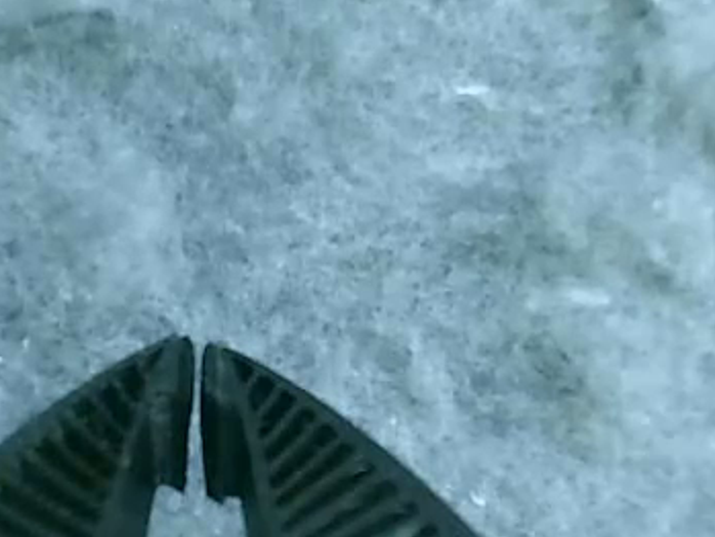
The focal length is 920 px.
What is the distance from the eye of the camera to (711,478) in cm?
13.6

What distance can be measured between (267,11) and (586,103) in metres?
0.049

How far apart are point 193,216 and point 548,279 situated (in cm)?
5.2

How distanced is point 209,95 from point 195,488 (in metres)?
0.056

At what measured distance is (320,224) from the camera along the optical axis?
135mm

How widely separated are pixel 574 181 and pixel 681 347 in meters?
0.027

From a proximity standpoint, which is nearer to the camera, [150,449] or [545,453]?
[150,449]

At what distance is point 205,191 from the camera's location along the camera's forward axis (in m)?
0.134

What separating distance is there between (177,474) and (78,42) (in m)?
0.066

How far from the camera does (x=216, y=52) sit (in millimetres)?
135

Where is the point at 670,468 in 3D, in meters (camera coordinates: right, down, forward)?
(0.043, 0.027, 0.135)

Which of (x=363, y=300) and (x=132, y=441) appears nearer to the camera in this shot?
(x=132, y=441)

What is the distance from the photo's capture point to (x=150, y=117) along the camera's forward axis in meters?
0.134

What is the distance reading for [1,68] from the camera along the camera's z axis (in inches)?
5.24

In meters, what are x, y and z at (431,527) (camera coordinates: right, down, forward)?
(0.007, 0.025, 0.094)

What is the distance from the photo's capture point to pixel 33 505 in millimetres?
91

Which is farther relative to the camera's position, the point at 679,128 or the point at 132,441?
the point at 679,128

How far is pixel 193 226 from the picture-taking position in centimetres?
13.4

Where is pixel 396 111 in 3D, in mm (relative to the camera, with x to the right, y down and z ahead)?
(6, -23, 136)

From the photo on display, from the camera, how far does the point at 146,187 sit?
134mm

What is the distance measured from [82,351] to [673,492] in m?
0.085
